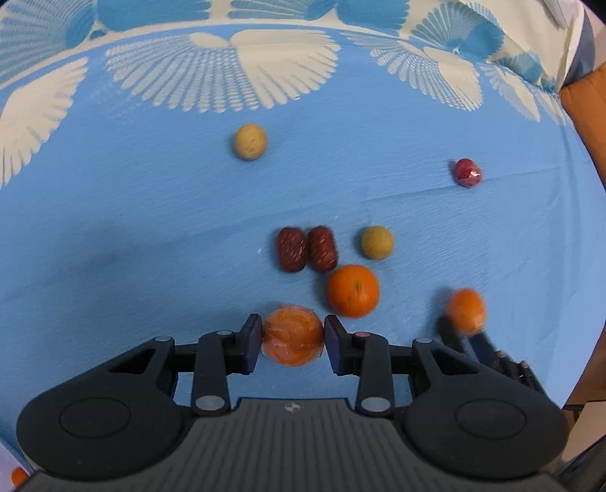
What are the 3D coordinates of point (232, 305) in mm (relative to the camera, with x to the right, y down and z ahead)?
(-43, 36, 186)

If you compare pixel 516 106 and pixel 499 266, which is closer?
pixel 499 266

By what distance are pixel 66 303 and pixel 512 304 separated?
0.42 m

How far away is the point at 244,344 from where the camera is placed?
0.327 ft

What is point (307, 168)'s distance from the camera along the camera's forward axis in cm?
22.8

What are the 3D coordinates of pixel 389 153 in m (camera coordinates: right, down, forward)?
(0.091, -0.097, 0.254)

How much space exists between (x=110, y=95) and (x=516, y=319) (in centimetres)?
49.5

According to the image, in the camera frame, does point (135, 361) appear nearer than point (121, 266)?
Yes

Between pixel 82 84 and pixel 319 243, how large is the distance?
30.5cm

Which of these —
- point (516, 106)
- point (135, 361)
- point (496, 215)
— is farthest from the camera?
point (516, 106)

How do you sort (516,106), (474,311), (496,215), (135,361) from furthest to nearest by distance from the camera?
(516,106) → (496,215) → (474,311) → (135,361)

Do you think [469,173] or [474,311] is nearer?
[474,311]

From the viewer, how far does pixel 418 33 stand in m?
0.34

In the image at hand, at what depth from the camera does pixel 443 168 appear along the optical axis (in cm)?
26.8

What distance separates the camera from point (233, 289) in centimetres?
18.9

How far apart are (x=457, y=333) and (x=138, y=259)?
25.1 centimetres

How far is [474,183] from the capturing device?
261 mm

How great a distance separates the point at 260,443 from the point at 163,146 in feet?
0.75

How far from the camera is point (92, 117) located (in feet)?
0.64

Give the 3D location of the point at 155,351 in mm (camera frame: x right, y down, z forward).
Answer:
(-46, 33, 81)

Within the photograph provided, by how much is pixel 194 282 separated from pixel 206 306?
0.062 ft

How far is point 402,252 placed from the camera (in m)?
0.23

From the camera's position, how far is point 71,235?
0.558 ft
